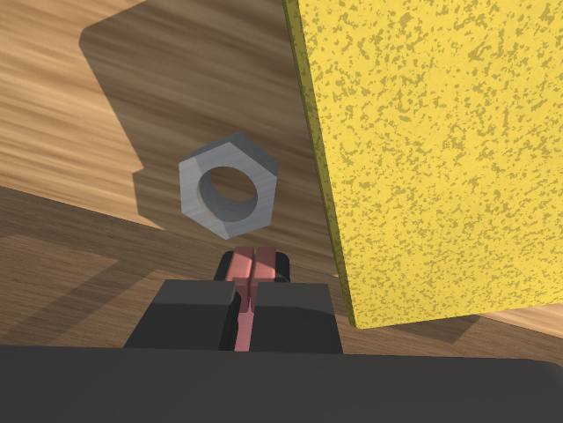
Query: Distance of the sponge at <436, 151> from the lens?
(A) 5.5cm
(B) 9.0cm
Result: A
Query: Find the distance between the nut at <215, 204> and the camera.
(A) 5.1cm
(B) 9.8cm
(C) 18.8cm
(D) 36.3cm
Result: B
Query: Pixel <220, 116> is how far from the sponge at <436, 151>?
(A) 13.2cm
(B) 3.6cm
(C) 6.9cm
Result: C
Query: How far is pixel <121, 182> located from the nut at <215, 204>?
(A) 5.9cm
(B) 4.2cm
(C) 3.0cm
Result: B
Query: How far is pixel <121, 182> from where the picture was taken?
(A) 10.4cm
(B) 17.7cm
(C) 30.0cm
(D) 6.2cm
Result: A
